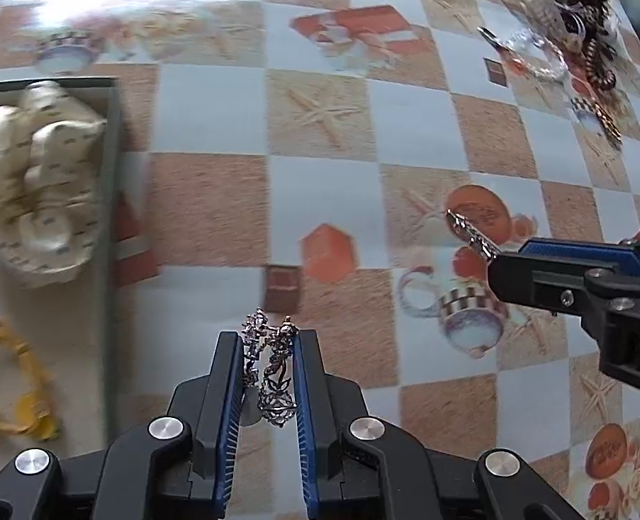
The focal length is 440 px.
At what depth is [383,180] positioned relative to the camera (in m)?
0.254

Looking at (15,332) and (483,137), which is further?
(483,137)

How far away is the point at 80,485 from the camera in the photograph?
2.58 inches

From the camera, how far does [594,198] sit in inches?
12.06

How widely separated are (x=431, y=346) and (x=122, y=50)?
258mm

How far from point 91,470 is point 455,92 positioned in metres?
0.309

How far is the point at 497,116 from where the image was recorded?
0.297 m

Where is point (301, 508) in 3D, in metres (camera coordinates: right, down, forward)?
(-0.006, 0.124, 0.194)

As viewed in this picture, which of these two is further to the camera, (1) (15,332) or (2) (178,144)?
(2) (178,144)

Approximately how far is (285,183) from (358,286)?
0.069 m

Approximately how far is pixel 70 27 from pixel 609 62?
0.528m

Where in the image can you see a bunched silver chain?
[272, 372]

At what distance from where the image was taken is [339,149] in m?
0.252

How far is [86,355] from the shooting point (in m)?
0.182

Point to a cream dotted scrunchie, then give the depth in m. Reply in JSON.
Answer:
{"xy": [38, 188], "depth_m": 0.167}

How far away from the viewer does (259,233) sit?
0.226 metres

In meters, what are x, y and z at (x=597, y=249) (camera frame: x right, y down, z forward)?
(0.108, -0.002, 0.145)

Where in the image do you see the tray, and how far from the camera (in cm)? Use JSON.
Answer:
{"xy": [102, 258], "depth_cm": 17.4}

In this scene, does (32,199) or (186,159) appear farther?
(186,159)

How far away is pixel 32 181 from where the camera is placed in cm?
16.4
